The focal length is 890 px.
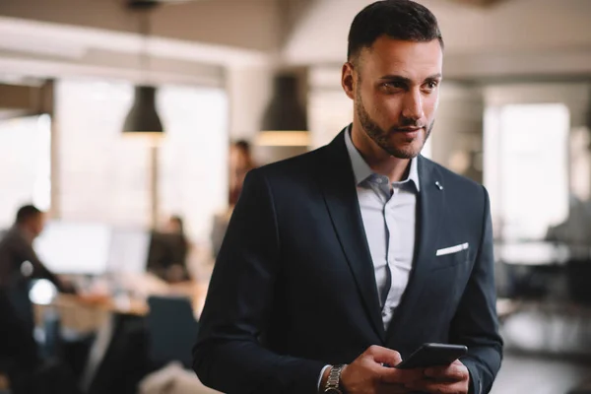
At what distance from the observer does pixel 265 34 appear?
29.0 ft

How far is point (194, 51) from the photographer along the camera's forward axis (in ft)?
29.0

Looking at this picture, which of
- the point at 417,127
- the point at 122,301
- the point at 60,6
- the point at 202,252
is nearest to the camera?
the point at 417,127

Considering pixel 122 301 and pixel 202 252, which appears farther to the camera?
pixel 202 252

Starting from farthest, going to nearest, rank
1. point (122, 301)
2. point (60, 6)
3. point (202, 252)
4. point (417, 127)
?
point (202, 252)
point (60, 6)
point (122, 301)
point (417, 127)

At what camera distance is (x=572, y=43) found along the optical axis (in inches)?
299

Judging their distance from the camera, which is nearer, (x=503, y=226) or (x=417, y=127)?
(x=417, y=127)

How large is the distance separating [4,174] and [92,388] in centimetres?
656

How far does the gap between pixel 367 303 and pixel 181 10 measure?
277 inches

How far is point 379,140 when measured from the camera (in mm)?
1531

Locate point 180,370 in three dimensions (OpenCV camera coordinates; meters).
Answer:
(-0.46, 0.70, 3.56)

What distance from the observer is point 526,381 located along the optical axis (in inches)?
286

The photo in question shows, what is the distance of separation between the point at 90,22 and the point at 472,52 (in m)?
3.36

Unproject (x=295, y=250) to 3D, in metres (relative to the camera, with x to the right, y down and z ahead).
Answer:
(0.00, 0.09, 1.54)

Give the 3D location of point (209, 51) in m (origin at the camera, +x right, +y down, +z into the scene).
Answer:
(-0.86, -1.45, 8.83)

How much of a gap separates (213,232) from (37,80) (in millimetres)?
5150

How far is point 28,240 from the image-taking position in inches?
271

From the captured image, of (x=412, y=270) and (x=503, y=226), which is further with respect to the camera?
(x=503, y=226)

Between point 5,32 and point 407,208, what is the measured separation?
683 cm

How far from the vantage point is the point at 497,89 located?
10070mm

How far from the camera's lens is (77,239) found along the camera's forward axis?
7316mm

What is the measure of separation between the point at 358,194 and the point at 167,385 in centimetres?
195

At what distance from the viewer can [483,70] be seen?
31.6 feet
